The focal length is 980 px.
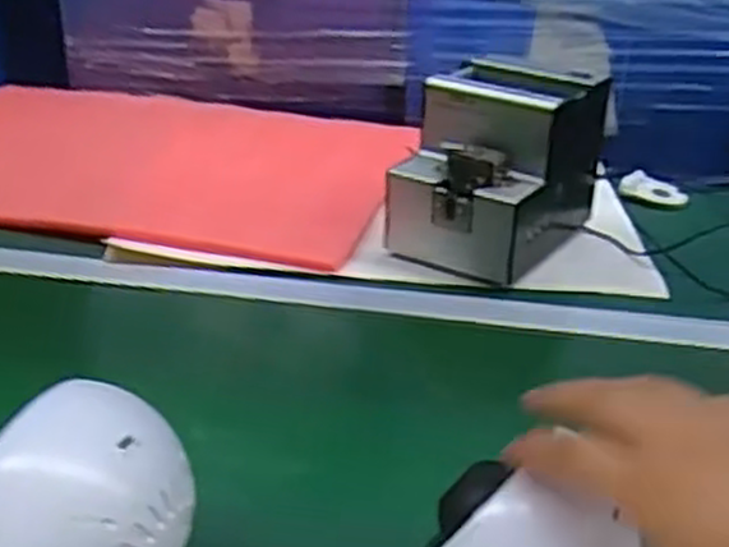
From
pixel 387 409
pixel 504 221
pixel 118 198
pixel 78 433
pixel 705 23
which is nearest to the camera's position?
pixel 78 433

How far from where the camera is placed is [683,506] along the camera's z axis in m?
0.324

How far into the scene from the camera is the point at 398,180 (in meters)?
0.847

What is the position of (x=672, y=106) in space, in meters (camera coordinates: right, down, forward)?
(0.362, -0.194, 1.156)

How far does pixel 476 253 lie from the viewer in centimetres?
82.8

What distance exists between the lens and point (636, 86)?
3.790 ft

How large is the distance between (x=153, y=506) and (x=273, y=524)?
889 mm

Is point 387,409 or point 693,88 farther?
point 387,409

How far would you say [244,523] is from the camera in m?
1.283

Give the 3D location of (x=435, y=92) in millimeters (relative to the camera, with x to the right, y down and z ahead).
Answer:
(62, -154, 859)

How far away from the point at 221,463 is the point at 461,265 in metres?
0.585

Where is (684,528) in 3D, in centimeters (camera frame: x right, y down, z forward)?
(10.9, 8.7, 32.3)

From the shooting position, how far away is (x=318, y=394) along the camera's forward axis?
128.1cm

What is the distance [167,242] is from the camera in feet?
2.853

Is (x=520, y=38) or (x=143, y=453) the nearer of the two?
(x=143, y=453)

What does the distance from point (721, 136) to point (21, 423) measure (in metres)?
0.966

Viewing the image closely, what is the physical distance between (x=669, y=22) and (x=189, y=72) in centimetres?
56.3

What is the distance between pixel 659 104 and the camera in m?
1.159

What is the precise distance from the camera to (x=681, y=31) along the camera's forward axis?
1124 millimetres

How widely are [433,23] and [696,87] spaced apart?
31.4cm

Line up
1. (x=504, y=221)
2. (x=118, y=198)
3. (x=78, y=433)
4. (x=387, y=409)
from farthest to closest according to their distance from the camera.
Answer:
(x=387, y=409)
(x=118, y=198)
(x=504, y=221)
(x=78, y=433)

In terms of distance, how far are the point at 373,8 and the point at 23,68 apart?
1134 mm
